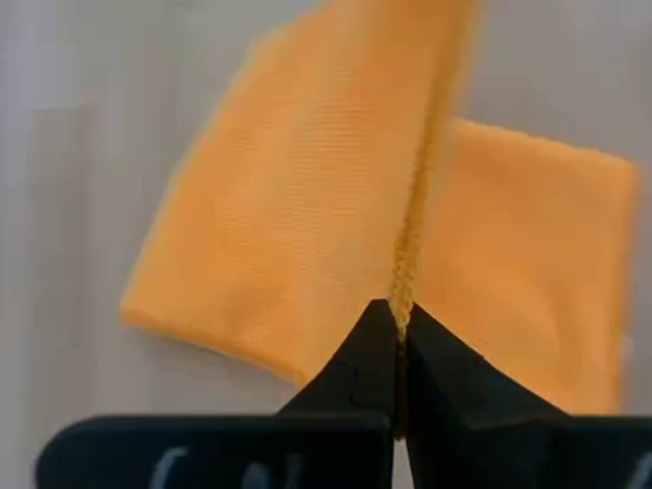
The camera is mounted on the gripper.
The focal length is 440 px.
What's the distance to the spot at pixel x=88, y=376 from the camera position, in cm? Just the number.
20.6

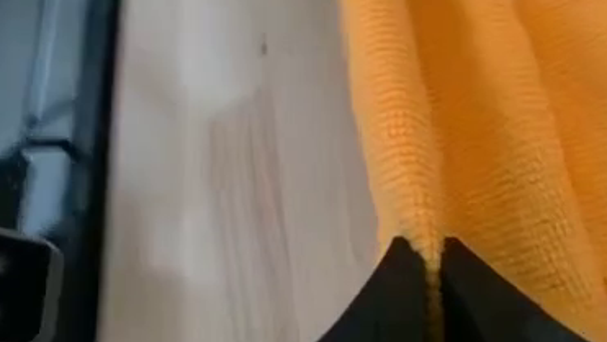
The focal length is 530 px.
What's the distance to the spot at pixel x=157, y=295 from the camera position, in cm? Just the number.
19.4

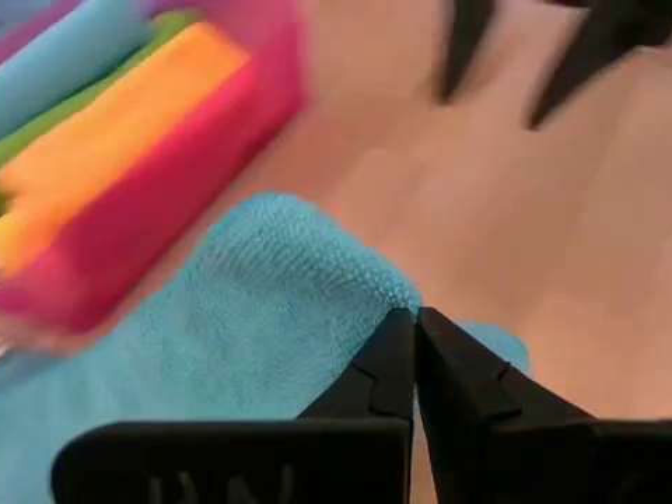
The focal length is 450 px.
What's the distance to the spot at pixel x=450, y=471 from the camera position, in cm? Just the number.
7.2

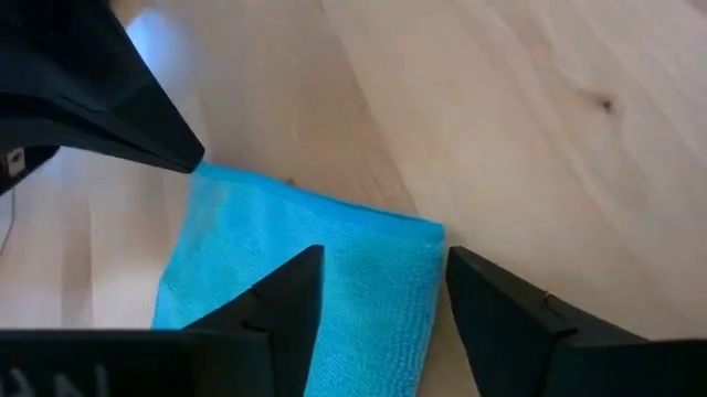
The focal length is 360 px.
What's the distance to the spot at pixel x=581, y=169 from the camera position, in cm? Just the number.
10.5

